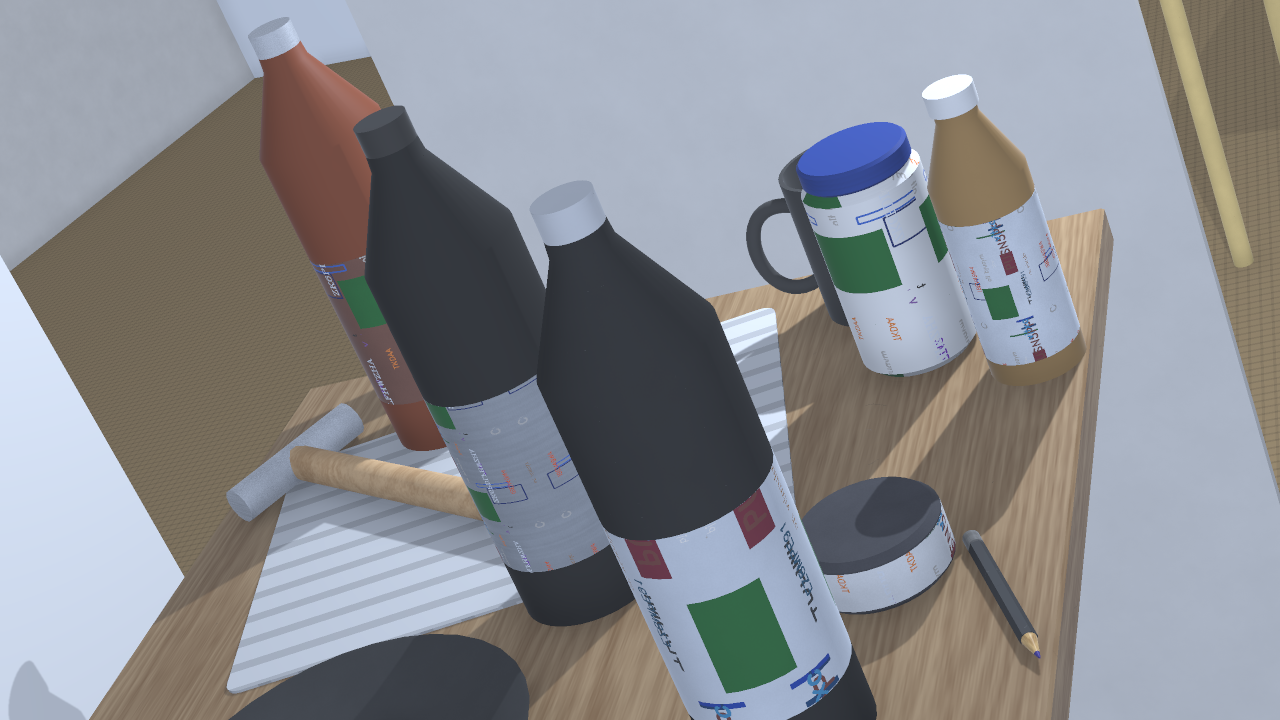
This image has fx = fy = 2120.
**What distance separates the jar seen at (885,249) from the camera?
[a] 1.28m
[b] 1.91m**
[a] 1.28m

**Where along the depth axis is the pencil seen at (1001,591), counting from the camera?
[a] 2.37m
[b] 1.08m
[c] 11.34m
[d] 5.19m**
[b] 1.08m

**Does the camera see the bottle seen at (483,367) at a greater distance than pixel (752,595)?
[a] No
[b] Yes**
[b] Yes

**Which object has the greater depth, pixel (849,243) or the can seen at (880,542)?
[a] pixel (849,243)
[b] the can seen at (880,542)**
[a] pixel (849,243)

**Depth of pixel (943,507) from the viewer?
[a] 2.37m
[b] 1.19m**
[b] 1.19m

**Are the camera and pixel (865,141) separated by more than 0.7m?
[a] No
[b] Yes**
[b] Yes

